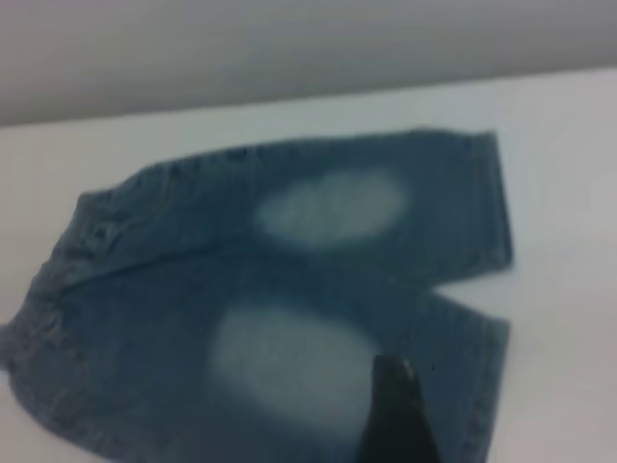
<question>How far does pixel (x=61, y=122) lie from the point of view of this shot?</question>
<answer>88.8 centimetres.</answer>
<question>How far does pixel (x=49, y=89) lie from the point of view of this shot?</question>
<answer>90.5 centimetres.</answer>
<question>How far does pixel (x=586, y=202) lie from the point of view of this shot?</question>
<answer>56.6 centimetres.</answer>
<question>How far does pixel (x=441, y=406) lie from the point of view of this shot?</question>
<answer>47.7 centimetres.</answer>
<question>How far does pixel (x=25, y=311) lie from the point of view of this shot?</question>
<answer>63.7 centimetres.</answer>
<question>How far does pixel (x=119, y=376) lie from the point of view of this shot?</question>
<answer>56.6 centimetres.</answer>
